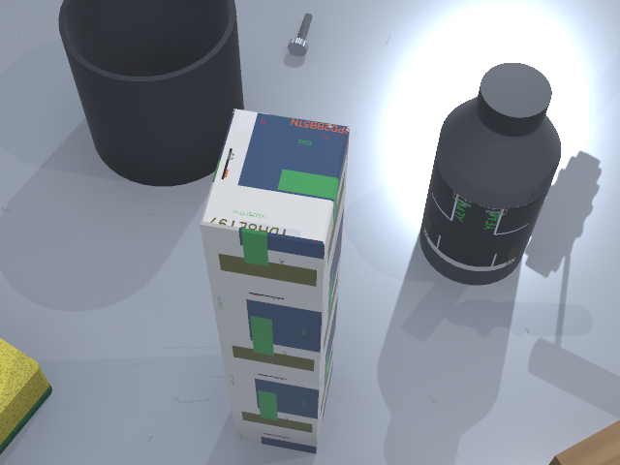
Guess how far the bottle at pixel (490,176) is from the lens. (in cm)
41.6
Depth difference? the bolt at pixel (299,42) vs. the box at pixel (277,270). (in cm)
26.2
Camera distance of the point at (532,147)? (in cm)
41.1
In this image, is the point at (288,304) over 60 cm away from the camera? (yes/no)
no
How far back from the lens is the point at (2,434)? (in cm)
43.3
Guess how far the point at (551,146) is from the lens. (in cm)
42.0
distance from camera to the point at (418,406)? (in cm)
45.6
